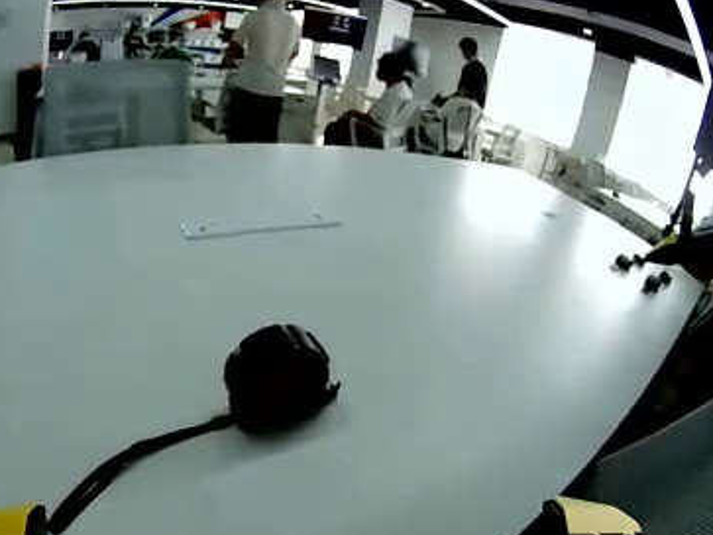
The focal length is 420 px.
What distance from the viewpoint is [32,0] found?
3.039 meters

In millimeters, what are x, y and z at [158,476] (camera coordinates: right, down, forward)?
(-147, 156, 259)

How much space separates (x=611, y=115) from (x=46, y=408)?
5418 millimetres

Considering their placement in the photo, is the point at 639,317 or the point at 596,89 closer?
the point at 639,317

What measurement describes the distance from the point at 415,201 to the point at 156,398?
0.721 m

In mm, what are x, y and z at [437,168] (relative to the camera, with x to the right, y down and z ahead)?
(255, -312, 1272)

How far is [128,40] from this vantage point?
14.968 ft

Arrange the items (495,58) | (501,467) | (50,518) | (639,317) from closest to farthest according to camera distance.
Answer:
1. (50,518)
2. (501,467)
3. (639,317)
4. (495,58)

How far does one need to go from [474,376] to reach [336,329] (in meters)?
0.164

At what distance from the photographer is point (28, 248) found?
0.469 m

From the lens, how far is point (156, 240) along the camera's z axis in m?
0.554

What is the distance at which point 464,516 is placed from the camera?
0.286m

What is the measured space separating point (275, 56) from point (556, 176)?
130.72 inches

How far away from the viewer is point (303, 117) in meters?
4.059

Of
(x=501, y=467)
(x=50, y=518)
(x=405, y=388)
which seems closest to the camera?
(x=50, y=518)

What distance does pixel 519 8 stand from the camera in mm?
4976

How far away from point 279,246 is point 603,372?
508 mm

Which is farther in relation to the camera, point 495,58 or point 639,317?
point 495,58

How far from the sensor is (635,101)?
3.776m

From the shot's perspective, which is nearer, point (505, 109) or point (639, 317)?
point (639, 317)

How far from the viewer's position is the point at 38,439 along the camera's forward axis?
0.246 metres

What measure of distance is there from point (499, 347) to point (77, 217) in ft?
2.190

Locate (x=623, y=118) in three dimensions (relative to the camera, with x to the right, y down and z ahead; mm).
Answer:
(3162, -1788, 3957)
